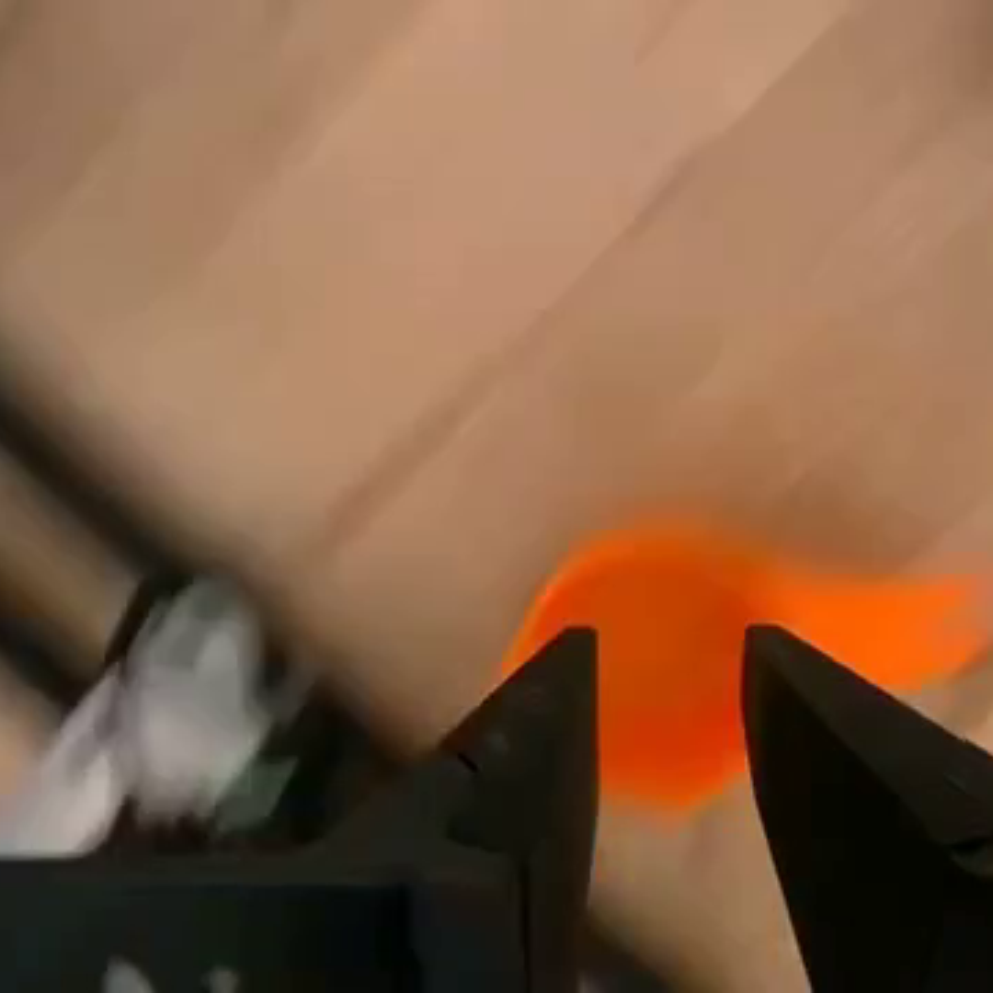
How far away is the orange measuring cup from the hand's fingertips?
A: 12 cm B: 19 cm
B
